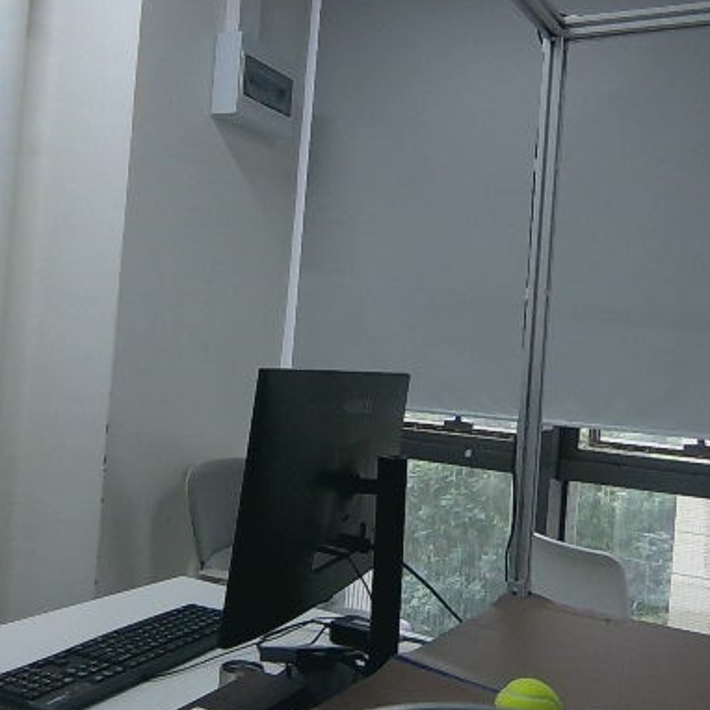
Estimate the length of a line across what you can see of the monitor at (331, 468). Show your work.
Physical size ≈ 31.1 cm
Edge pixels: (312, 607), (346, 371)
Size in the image = sqrt((346 - 312)^2 + (607 - 371)^2) = 238 px
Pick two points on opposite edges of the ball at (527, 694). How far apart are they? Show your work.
Physical size ≈ 5.9 cm
Edge pixels: (500, 690), (560, 699)
Size in the image = sqrt((560 - 500)^2 + (699 - 690)^2) = 61 px
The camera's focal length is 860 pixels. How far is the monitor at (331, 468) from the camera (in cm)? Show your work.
Distance from the camera = focal length * physical size / size in the image = 860 * 31.1 / 238 = 112.4 cm
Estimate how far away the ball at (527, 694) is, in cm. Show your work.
Distance from the camera = focal length * physical size / size in the image = 860 * 5.9 / 61 = 83.2 cm
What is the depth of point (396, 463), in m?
1.182
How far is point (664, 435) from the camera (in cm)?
246.3
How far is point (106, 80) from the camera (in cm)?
228.3
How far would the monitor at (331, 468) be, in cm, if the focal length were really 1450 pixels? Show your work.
Distance from the camera = focal length * physical size / size in the image = 1450 * 31.1 / 238 = 189.5 cm
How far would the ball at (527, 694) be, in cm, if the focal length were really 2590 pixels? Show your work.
Distance from the camera = focal length * physical size / size in the image = 2590 * 5.9 / 61 = 250.5 cm
